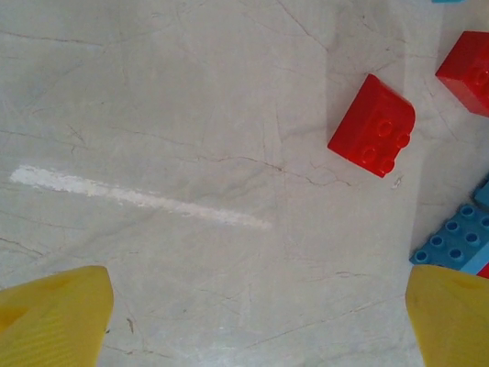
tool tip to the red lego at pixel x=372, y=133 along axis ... 104 millimetres
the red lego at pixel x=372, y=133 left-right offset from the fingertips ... Right: 61 millimetres
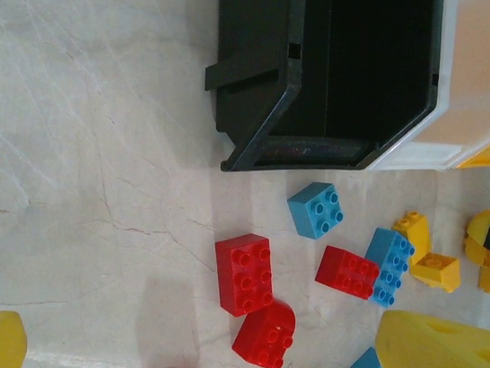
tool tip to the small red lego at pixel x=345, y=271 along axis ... 155 millimetres
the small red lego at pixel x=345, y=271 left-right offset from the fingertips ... Right: 116 millimetres
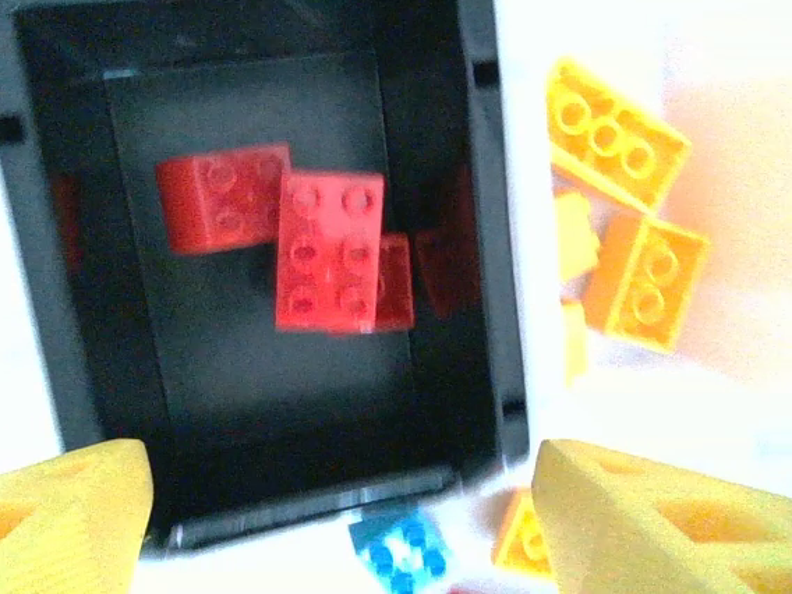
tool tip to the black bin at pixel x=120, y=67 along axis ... 126 millimetres
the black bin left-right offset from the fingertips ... Left: 74 millimetres
